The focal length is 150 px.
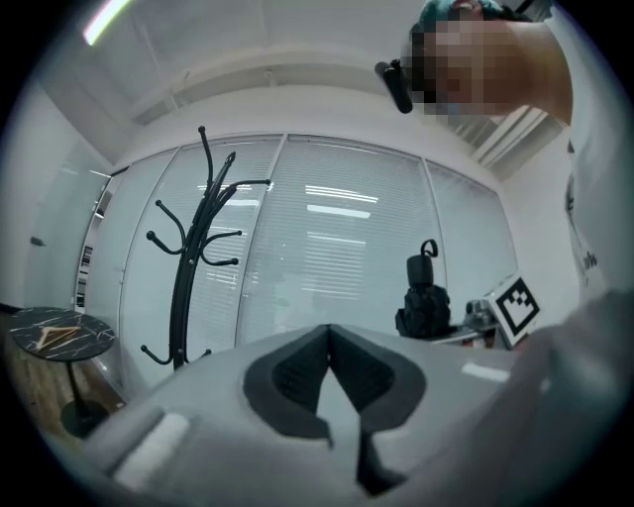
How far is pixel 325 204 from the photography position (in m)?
0.77

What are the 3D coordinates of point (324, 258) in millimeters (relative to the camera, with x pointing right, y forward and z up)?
(22, 692, -26)

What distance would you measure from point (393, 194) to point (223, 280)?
40.93 inches

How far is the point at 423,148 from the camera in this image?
0.95 m

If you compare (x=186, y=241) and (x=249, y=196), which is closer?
(x=186, y=241)

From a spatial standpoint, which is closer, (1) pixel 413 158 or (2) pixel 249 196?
(2) pixel 249 196

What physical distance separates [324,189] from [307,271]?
0.46 m

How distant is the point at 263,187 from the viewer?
771 millimetres

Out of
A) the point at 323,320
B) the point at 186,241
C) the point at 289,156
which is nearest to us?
the point at 186,241

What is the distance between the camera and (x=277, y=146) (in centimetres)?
87.3

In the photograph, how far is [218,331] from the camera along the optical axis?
570 mm

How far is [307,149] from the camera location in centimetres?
87.2

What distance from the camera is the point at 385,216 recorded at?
0.77m

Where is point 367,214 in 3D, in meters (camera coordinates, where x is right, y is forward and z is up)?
(0.252, 0.765, 0.209)

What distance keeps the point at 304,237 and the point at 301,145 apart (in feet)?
2.23

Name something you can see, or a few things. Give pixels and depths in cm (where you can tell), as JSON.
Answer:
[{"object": "coat rack", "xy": [193, 266]}, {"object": "umbrella", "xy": [425, 296], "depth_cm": 18.4}]

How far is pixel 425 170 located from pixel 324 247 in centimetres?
96.9

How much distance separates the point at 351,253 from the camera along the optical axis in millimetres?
705
